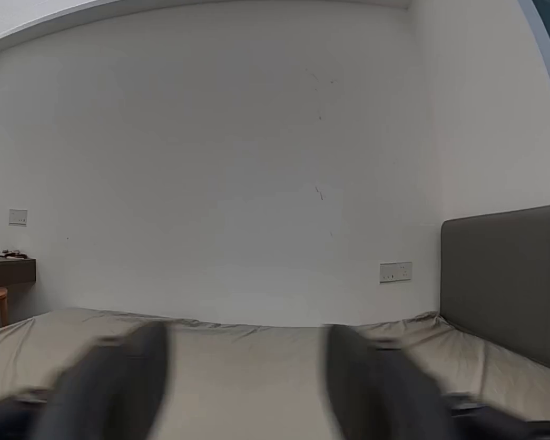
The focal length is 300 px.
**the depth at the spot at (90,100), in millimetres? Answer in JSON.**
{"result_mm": 1470}

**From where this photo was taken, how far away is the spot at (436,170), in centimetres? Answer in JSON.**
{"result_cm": 147.6}

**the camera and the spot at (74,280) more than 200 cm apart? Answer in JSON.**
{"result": false}

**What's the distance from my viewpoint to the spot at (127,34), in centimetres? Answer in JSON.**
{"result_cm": 149.9}

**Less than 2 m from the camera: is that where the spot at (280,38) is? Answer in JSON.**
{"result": true}

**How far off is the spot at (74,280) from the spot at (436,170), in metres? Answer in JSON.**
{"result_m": 2.078}

